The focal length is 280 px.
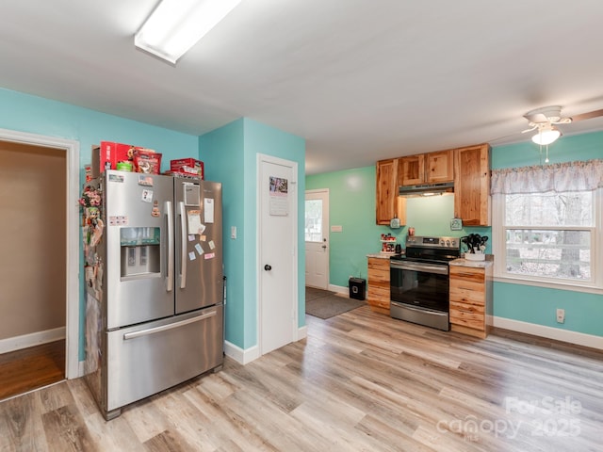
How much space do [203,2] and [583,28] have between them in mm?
1982

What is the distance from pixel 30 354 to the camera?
9.95 feet

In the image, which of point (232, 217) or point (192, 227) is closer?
point (192, 227)

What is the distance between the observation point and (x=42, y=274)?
134 inches

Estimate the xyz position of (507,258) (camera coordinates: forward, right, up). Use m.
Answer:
(3.81, 2.78, -0.44)

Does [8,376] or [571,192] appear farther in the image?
[571,192]

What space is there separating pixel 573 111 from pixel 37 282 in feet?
19.6

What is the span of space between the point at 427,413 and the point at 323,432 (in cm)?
80

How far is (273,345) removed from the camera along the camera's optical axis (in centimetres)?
312

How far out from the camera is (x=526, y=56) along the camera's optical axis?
1.78 m

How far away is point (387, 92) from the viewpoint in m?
2.28

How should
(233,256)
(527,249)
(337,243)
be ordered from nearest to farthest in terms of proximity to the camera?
(233,256)
(527,249)
(337,243)

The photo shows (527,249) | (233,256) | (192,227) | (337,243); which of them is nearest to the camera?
(192,227)

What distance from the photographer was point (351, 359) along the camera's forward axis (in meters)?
2.94

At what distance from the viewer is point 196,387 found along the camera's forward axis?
244cm

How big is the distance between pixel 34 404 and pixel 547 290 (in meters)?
5.33

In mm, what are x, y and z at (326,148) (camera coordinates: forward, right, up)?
(3957, 350, 1089)

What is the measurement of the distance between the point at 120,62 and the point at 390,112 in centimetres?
221

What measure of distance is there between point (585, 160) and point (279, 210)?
3.57 m

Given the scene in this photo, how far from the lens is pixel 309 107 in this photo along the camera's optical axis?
2.58 metres

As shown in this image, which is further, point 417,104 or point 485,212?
point 485,212

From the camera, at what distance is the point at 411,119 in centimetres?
285

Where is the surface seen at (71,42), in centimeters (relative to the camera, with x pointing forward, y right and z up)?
(164, -134, 107)
